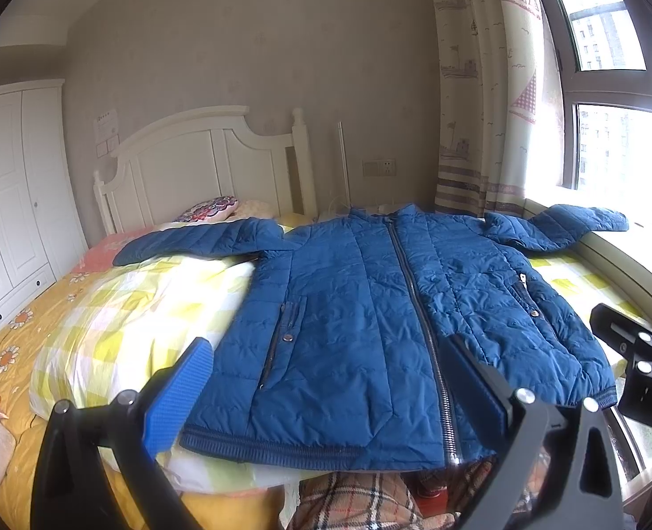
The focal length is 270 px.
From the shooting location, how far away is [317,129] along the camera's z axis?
1289 mm

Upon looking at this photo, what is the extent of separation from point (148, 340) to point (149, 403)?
0.36m

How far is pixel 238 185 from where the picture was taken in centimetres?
139.9

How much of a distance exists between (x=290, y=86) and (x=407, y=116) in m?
0.63

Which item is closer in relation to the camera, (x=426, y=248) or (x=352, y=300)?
(x=352, y=300)

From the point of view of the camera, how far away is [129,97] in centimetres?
117.6

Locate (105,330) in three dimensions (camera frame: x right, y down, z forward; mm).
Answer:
(-383, 115, 350)

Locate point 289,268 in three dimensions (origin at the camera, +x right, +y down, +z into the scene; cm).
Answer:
(-7.0, 0.7, 52.2)

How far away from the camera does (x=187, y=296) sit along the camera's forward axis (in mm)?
446

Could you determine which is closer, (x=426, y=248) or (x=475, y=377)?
(x=475, y=377)

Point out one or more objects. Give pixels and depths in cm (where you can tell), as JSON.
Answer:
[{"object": "orange flowered quilt", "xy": [17, 339]}, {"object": "yellow-and-white checked cover", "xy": [119, 321], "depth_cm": 37.2}, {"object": "white wardrobe", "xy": [9, 201]}, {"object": "blue quilted zip-up jacket", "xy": [363, 325], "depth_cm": 33.8}, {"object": "white headboard", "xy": [204, 166], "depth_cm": 135.4}]

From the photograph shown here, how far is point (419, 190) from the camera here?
1401 millimetres

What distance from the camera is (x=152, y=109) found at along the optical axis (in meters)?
1.23

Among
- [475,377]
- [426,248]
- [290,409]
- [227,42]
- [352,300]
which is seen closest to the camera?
[475,377]

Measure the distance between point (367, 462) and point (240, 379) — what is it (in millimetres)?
167

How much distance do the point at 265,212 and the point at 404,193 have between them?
2.454 ft

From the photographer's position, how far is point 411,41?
1016 mm

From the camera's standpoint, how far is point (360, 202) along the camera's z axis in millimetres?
1452
